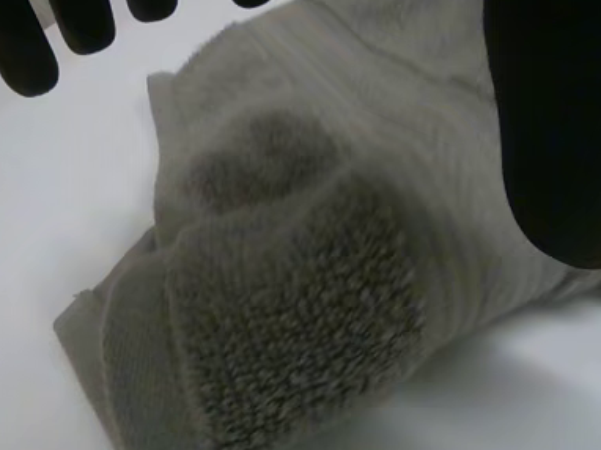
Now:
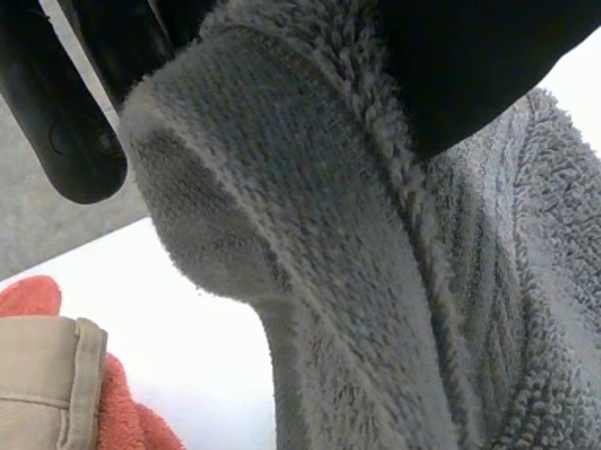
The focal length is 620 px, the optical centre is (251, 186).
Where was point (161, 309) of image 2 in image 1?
out of view
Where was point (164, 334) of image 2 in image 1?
out of view
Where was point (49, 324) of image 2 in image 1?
out of view
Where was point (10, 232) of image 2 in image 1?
out of view
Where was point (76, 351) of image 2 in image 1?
out of view
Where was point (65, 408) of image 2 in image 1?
out of view
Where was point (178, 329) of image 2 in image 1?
out of view
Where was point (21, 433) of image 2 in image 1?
out of view
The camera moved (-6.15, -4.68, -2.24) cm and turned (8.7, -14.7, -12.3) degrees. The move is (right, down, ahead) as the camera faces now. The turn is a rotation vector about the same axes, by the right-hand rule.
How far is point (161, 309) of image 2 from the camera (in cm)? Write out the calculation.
In image 1: out of view, so can't triangulate
Estimated depth ≈ 45.3 cm
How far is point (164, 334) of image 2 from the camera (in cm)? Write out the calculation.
In image 1: out of view, so can't triangulate
Estimated depth ≈ 41.8 cm
